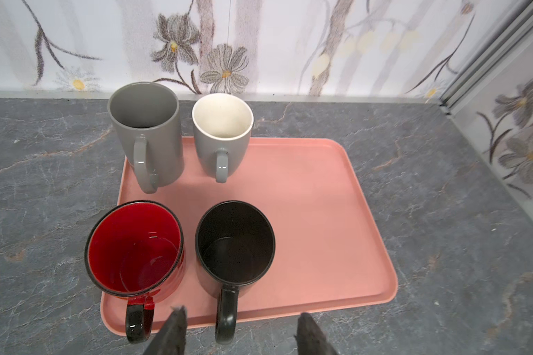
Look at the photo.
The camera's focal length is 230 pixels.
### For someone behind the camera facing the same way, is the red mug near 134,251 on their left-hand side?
Yes.

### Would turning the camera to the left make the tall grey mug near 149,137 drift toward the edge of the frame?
No.

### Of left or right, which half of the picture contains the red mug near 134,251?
Left.

